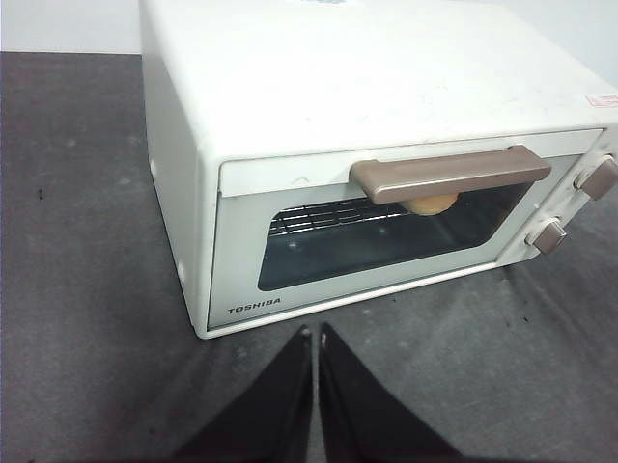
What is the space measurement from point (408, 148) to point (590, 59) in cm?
80.9

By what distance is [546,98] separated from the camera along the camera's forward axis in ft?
1.057

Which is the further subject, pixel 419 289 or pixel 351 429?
pixel 419 289

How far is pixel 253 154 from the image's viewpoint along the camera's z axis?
0.216m

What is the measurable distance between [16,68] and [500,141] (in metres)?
0.586

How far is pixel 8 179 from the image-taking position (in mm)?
431

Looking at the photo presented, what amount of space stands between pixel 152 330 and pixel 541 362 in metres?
0.356

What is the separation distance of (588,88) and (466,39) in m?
0.105

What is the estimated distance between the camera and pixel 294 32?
310 mm

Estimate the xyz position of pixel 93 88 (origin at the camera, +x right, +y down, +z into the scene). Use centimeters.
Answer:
(-28.5, -18.4, 56.3)

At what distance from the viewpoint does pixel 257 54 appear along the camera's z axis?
27.5cm

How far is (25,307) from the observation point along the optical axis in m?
0.347

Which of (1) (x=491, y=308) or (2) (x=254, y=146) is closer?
(2) (x=254, y=146)

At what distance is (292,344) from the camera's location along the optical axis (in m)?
0.104

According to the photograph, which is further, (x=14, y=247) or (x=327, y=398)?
(x=14, y=247)

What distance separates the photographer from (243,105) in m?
0.234

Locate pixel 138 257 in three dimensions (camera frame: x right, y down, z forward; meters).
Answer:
(-0.163, 0.023, 0.403)

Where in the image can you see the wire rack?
(323, 218)
